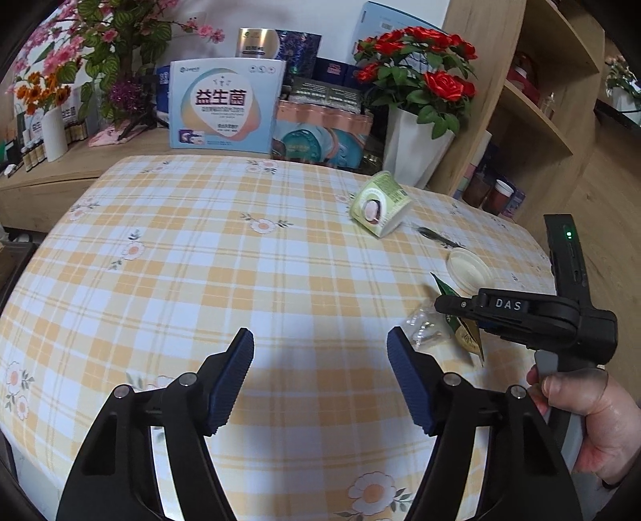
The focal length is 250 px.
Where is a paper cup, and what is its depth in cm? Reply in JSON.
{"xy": [381, 205], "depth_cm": 29.3}
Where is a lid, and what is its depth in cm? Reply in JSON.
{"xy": [501, 187], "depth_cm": 56.8}
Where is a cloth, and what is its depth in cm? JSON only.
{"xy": [176, 252], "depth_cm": 24.3}
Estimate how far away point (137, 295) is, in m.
0.193
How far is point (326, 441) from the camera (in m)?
0.151
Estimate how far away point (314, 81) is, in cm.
50.5
